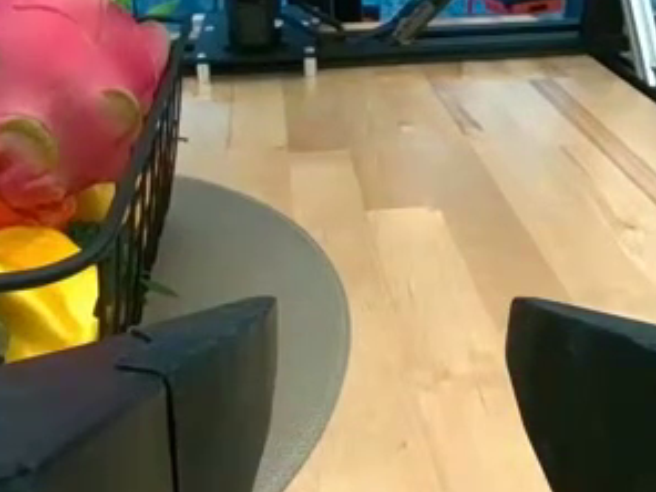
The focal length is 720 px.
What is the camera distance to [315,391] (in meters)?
0.324

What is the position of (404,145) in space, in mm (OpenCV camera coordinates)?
(61, -81, 568)

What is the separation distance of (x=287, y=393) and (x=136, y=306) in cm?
7.7

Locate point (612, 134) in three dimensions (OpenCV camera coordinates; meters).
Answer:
(0.232, -0.091, 0.578)

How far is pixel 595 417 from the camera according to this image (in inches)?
3.38

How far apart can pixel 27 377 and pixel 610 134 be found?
585mm

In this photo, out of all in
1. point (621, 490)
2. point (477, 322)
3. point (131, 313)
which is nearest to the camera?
point (621, 490)

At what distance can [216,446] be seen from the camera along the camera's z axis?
78mm

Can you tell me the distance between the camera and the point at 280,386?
0.326 metres

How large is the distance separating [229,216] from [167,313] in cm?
11.1

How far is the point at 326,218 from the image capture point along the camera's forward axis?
1.537 feet

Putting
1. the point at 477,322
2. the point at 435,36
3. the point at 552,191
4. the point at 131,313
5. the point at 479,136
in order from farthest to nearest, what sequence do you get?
the point at 435,36 → the point at 479,136 → the point at 552,191 → the point at 477,322 → the point at 131,313

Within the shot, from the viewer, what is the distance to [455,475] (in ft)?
0.928

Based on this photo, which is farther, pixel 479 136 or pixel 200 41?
pixel 200 41

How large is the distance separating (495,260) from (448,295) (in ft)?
0.154

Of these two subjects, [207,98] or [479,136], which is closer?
[479,136]

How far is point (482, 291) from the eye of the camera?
392 millimetres

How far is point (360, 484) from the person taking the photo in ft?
0.916

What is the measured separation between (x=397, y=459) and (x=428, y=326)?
0.299 ft

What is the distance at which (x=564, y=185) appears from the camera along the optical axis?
50.4cm

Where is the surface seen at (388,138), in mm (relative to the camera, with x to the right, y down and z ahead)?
(50, -88, 583)

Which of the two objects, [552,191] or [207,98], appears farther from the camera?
[207,98]

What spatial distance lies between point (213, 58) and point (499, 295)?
0.461m
